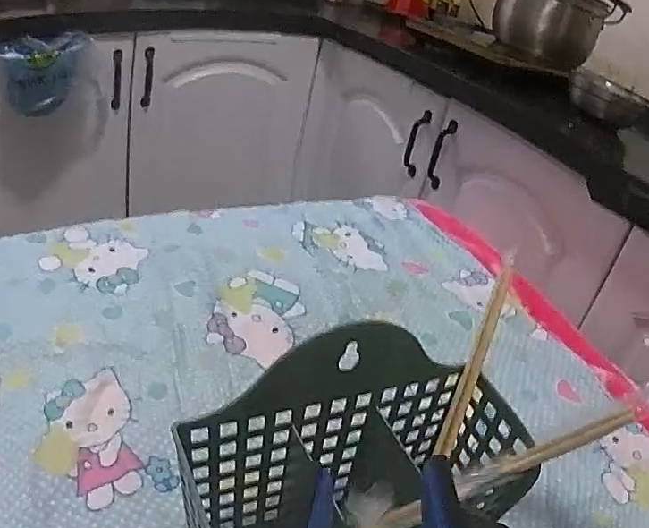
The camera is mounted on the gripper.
The additional distance from the camera to the spot at pixel [32, 368], beyond the spot at pixel [142, 487], is 6.8cm.
The spot at pixel [231, 106] sits 117.4cm from the camera.
The range from the camera to the spot at pixel [341, 236] is 65.3cm.
